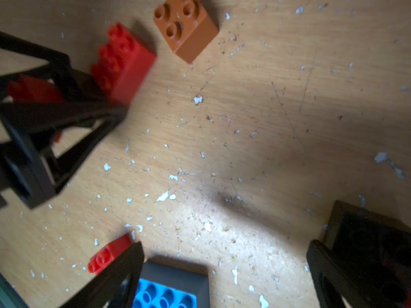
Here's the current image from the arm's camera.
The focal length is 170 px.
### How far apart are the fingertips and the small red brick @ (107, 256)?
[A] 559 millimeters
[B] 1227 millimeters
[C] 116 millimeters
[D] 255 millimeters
C

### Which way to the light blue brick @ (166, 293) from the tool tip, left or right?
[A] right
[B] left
B

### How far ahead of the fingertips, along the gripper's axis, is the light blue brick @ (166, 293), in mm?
7 millimeters

